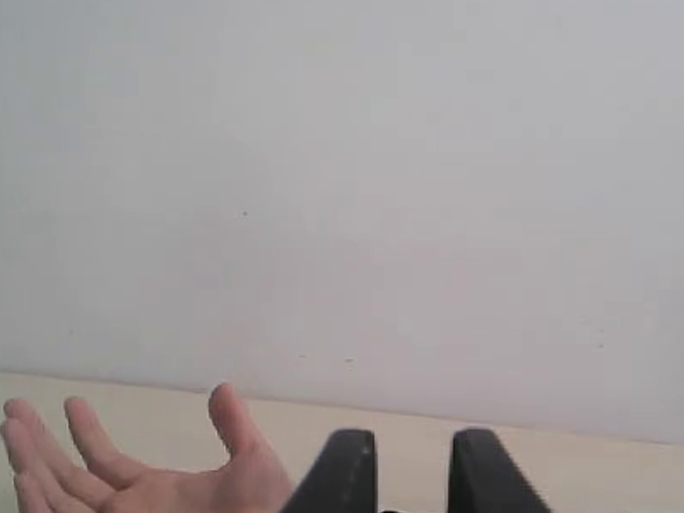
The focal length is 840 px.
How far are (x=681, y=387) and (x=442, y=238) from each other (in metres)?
0.233

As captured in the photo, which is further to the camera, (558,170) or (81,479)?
(558,170)

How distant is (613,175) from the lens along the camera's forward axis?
642mm

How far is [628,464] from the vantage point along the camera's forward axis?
657 millimetres

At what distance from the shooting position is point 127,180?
72.2cm

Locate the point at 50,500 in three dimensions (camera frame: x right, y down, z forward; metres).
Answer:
(-0.127, 0.107, 0.384)

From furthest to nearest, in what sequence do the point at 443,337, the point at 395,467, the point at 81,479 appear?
1. the point at 443,337
2. the point at 395,467
3. the point at 81,479

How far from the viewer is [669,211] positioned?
641mm

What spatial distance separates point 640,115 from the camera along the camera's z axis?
62.6 centimetres

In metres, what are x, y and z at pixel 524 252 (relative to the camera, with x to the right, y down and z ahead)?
(0.147, -0.003, 0.672)

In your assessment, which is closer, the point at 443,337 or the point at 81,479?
the point at 81,479

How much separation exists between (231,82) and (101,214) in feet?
0.537

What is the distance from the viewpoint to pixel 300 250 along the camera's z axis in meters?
0.710

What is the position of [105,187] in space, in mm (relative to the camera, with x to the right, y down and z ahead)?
(-198, -58, 729)

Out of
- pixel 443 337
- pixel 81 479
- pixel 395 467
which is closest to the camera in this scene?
pixel 81 479

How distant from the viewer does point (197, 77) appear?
686 mm

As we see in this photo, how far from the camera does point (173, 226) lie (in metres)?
0.726

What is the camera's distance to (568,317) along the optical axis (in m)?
0.680

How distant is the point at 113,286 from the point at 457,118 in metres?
0.332

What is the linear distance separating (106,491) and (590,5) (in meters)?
0.464

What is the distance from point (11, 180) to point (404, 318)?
1.157 ft
